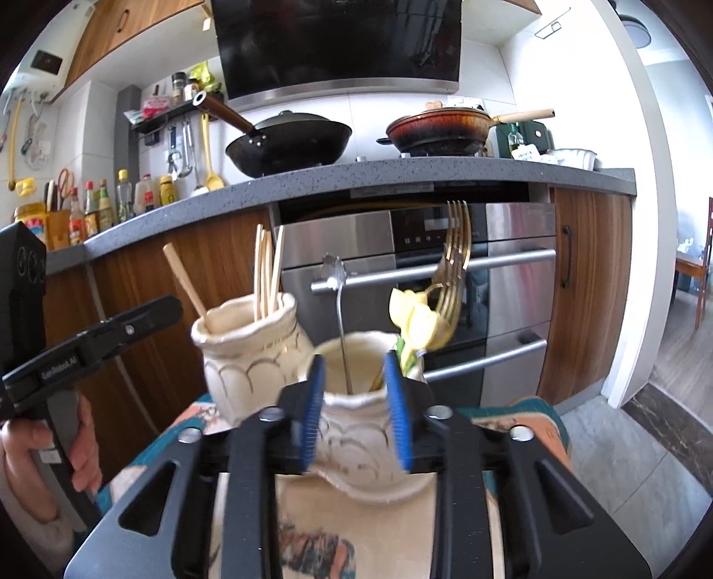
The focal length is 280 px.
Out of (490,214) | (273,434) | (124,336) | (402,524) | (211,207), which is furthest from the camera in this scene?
(490,214)

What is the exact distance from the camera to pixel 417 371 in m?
0.15

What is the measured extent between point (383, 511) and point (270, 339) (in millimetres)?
157

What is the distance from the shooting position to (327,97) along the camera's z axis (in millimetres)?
849

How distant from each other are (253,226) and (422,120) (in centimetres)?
49.9

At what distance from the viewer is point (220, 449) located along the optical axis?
0.198ft

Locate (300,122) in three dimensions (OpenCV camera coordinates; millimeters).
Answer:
(-130, -396, 534)

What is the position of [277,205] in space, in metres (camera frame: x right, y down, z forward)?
(-0.141, -0.158, 0.458)

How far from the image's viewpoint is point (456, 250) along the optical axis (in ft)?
0.56

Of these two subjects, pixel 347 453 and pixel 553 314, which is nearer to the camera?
pixel 347 453

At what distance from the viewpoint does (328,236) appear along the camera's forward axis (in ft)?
1.48

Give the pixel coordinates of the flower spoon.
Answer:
[339,311]

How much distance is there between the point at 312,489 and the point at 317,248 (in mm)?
362

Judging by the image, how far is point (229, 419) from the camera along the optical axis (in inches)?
6.65

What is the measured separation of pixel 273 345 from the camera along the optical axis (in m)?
0.17

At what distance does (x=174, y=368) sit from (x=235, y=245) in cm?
31.5

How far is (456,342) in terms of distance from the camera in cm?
54.1

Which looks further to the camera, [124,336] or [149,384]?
[149,384]
